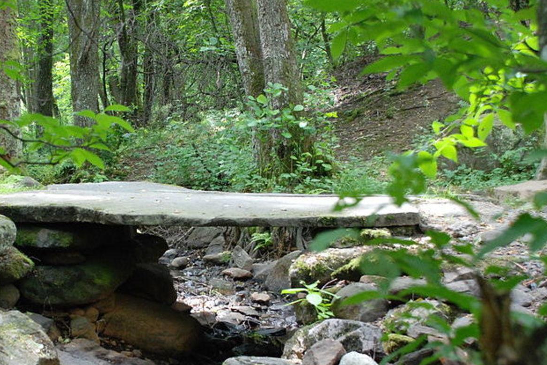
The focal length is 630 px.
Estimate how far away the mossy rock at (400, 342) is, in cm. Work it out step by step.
Endpoints: (384, 352), (413, 338)
Actual size ≈ 19.3 cm
Apparent size = sqrt((413 - 384)^2 + (352 - 338)^2) = 32 px
Depth = focal length * actual size / apparent size = 630 * 19.3 / 32 = 380.0 cm
